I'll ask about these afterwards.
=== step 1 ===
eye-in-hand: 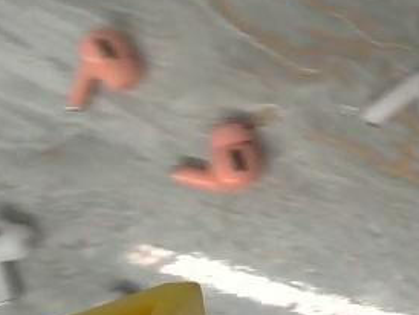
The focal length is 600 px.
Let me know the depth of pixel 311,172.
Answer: Somewhere near 187 millimetres.
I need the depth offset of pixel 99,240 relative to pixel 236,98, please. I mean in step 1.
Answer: Looks like 33 millimetres.
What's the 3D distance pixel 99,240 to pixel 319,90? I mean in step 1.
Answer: Somewhere around 99 millimetres.
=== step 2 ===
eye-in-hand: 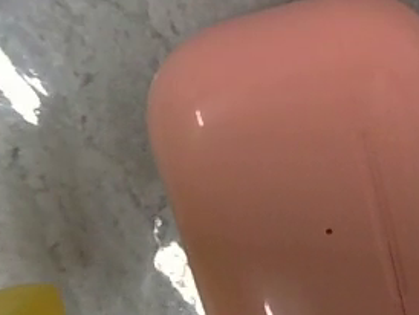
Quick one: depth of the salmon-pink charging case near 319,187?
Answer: The salmon-pink charging case near 319,187 sits about 81 millimetres away.
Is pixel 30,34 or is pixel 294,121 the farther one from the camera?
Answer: Pixel 30,34.
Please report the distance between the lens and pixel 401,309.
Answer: Looks like 86 millimetres.
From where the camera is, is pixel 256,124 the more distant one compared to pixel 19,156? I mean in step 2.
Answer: Nope.
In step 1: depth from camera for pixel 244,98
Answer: 194 millimetres from the camera.
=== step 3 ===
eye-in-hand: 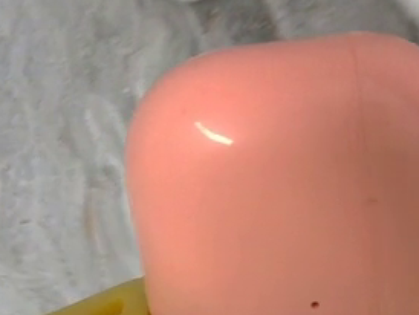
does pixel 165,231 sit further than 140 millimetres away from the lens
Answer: Nope.
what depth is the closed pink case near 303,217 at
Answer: Close to 70 millimetres.
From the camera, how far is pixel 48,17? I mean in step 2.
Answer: 98 millimetres.
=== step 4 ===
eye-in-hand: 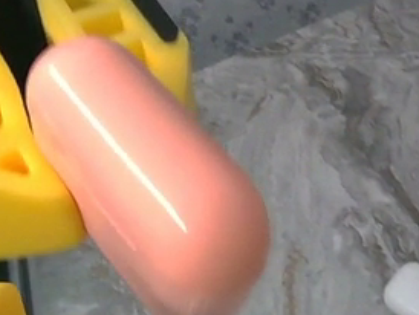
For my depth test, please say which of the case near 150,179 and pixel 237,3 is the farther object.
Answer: Pixel 237,3 is more distant.
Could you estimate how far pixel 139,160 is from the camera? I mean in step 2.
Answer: 105 millimetres from the camera.
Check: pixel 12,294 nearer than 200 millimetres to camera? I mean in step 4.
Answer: Yep.
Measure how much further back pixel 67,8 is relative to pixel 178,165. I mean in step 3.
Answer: 205 millimetres, approximately.
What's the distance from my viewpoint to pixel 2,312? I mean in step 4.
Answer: 98 millimetres.
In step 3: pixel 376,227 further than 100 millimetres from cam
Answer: Nope.
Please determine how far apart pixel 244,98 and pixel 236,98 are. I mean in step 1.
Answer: Estimated: 3 millimetres.
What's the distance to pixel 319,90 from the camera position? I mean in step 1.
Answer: Roughly 182 millimetres from the viewpoint.
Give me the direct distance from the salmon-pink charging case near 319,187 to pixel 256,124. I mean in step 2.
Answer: Estimated: 12 millimetres.
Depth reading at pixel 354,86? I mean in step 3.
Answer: I'd estimate 67 millimetres.
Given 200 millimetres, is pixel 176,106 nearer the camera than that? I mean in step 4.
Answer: Yep.
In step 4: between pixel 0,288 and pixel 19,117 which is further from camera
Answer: Probably pixel 19,117.
